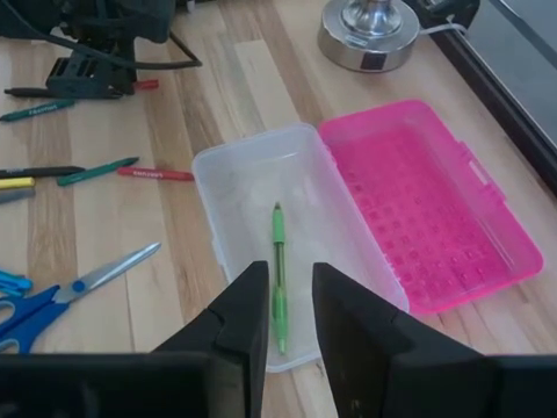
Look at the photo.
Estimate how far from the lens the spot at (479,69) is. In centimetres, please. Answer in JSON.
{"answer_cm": 49.0}
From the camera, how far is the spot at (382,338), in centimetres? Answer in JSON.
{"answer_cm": 6.5}
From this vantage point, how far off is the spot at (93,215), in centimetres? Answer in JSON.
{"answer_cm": 37.0}
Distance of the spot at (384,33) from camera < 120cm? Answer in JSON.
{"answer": true}
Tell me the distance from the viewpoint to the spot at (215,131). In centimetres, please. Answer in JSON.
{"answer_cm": 43.2}
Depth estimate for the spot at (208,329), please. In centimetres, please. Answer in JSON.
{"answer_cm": 6.5}
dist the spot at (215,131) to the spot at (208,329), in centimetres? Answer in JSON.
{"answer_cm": 38.8}
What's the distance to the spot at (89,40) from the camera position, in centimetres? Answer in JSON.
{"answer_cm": 37.5}
